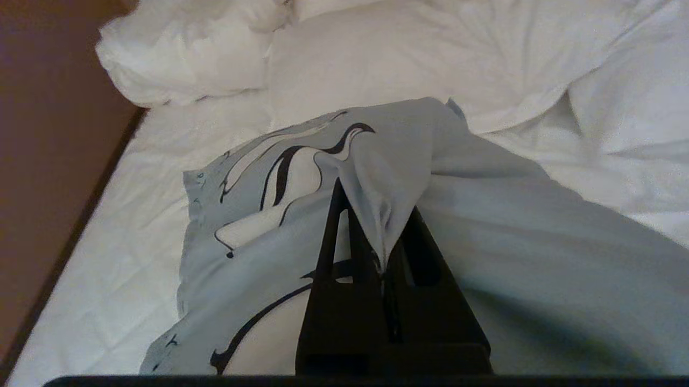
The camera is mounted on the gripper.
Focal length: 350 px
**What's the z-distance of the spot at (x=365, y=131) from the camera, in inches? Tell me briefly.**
Along the camera's viewing axis, the spot at (x=365, y=131) is 6.4 in out.

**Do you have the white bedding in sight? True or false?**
True.

